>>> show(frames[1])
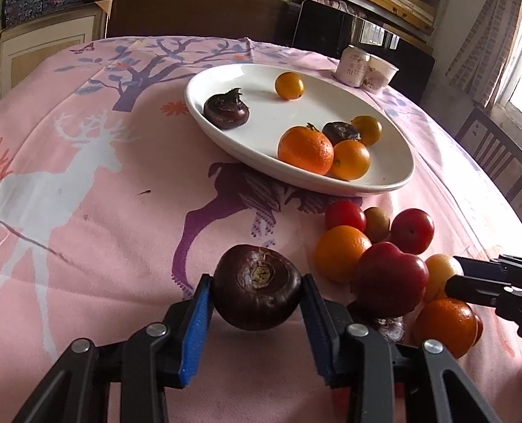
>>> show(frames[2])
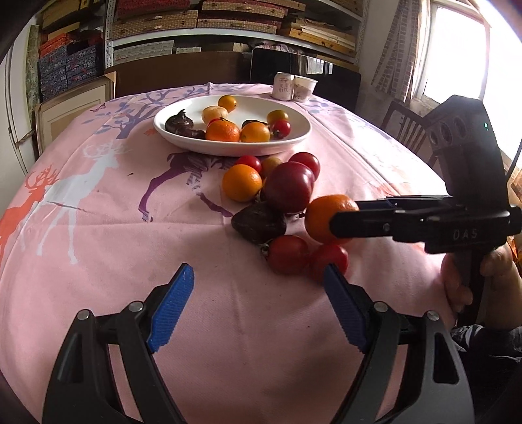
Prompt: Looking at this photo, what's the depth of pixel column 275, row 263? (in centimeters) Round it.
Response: 13

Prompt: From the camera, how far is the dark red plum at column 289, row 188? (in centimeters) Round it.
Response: 14

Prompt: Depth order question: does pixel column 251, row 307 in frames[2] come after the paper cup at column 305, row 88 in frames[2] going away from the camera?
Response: no

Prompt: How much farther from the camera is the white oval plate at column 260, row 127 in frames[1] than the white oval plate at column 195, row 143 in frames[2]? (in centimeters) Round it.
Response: 4

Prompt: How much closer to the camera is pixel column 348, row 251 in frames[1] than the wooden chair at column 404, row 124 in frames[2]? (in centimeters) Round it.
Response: 59

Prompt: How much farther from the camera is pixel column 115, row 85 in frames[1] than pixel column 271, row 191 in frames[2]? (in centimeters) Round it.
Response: 13

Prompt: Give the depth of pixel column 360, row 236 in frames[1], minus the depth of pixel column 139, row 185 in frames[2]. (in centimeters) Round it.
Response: -5

